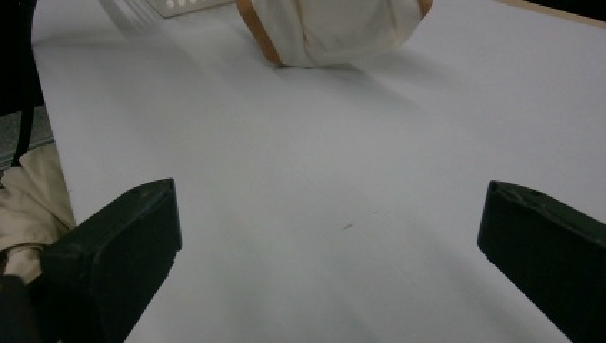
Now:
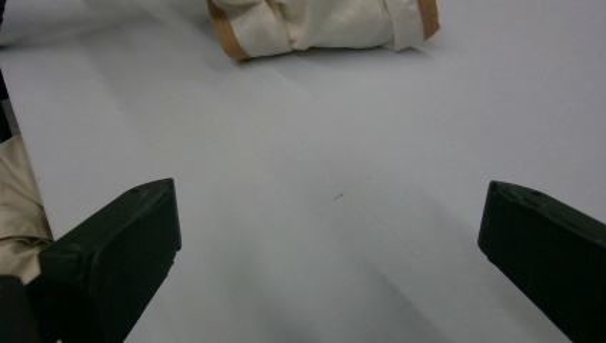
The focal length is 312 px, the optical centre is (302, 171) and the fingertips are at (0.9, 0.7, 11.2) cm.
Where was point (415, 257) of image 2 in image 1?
[415, 287]
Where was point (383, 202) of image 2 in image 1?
[388, 234]
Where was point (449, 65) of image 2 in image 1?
[452, 102]
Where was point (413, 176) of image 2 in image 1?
[417, 212]
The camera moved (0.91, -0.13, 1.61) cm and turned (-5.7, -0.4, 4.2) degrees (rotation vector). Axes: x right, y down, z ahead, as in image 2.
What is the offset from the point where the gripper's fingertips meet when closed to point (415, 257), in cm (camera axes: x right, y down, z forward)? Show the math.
Match in image 1: (415, 287)
Lens distortion: small
Corrected for the turn = (415, 287) rotated by (5.7, 0.4, -4.2) degrees = (421, 245)
Shift in y = 245 - 257 = -12 px
Pixels from centre = 245 - 171 = 74 px
Depth = (focal length × move down - pixels from centre × move ahead) / shift = (312 × (-0.13) - 74 × 1.61) / (-12) = (-40.56 - 119.14) / (-12) = -159.7 / (-12) = 13.3 cm
Right of the camera = (x - centre x) × depth / focal length = (415 - 302) × 13.3 / 312 = 4.8 cm
Down from the camera = (y - centre y) × depth / focal length = (257 - 171) × 13.3 / 312 = 3.7 cm
From the fingertips = (right, down, depth) - fingertips = (4.8, 3.7, 13.3) - (0.9, 0.7, 11.2) = (3.9, 3.0, 2.1) cm
If I closed now, would that point be between the fingertips? no
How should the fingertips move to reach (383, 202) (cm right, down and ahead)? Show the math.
Match in image 1: (388, 234)
Lens distortion: small
Corrected for the turn = (388, 234) rotated by (5.7, 0.4, -4.2) degrees = (392, 196)
Shift in x = 392 - 383 = 9 px, too small to triangulate
Depth ≈ 15.2 cm
Right of the camera = (x - centre x) × depth / focal length = (383 - 302) × 15.2 / 312 = 3.9 cm
Down from the camera = (y - centre y) × depth / focal length = (202 - 171) × 15.2 / 312 = 1.5 cm
From the fingertips = (right, down, depth) - fingertips = (3.9, 1.5, 15.2) - (0.9, 0.7, 11.2) = (3.0, 0.8, 4.0) cm
If I closed now, would that point be between the fingertips? no
